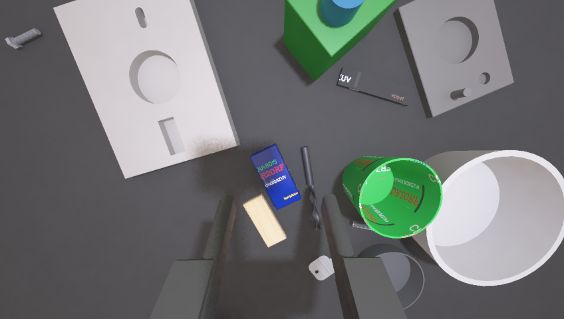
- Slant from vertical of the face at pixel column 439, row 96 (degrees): 90
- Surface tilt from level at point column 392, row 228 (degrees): 85
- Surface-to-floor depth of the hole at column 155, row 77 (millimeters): 10
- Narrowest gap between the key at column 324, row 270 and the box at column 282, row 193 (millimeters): 72
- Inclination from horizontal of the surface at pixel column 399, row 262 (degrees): 0
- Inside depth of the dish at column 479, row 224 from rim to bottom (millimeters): 41
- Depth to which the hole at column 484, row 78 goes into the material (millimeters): 4
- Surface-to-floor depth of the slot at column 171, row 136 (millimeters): 8
